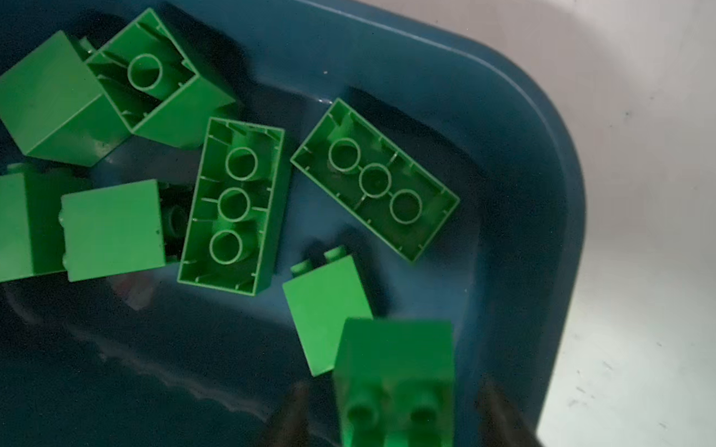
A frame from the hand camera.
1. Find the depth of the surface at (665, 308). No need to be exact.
Its depth is about 159 mm.
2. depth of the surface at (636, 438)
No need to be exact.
162 mm from the camera.
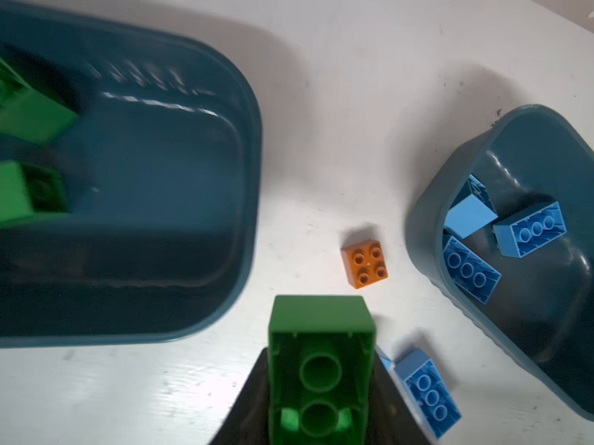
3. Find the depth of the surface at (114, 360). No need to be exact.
Its depth is about 208 mm.
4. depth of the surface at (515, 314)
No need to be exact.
249 mm from the camera.
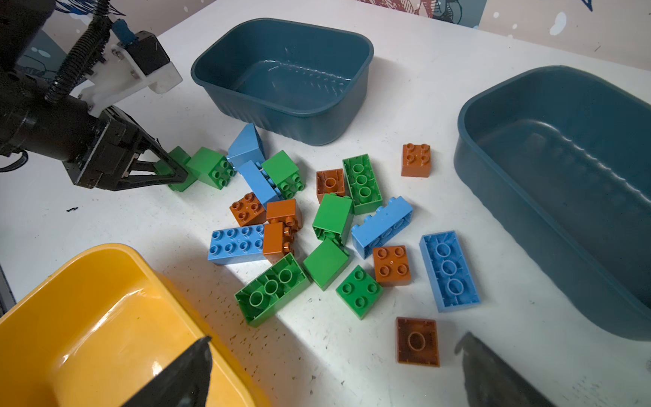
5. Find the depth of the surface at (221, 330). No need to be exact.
Its depth is about 250 mm.
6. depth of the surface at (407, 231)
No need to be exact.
268 mm from the camera.
